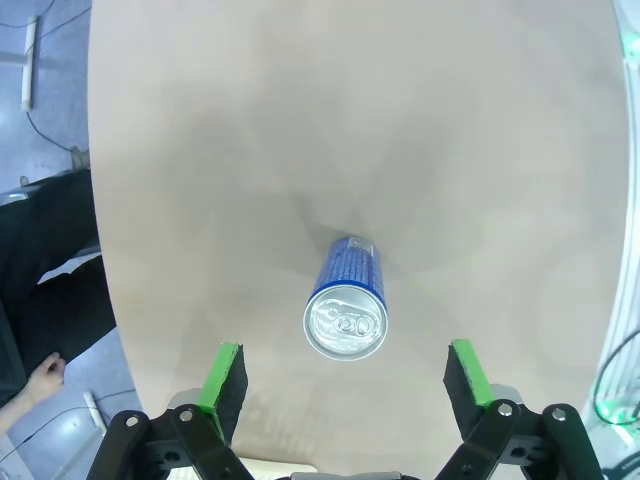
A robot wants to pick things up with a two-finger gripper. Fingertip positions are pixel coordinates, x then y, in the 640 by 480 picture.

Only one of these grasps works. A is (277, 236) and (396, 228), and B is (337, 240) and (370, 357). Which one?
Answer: B

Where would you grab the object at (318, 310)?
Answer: [[295, 297], [400, 308]]

